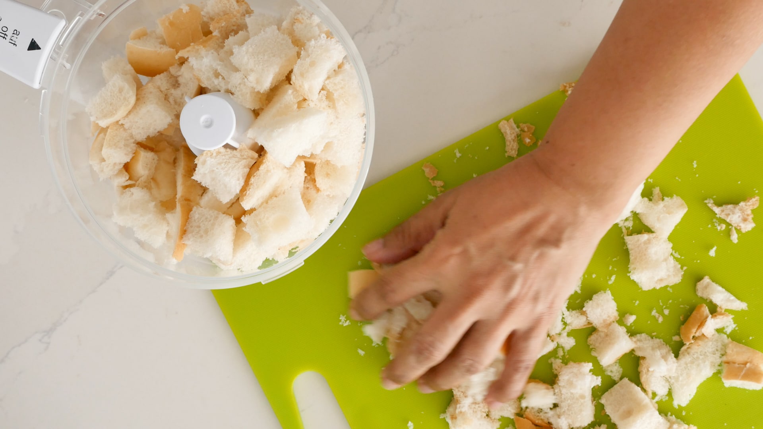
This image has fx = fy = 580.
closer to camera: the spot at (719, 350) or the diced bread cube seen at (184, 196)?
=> The diced bread cube seen at (184, 196)
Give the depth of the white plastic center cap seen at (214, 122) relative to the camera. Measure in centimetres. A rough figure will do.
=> Approximately 28 cm
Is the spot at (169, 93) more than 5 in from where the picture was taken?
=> Yes
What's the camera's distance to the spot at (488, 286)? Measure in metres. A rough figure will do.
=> Approximately 0.30 m
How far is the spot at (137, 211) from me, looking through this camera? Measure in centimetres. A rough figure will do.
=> Approximately 30 cm
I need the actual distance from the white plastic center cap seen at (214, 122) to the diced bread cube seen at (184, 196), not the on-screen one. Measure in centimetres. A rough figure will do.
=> Approximately 4 cm
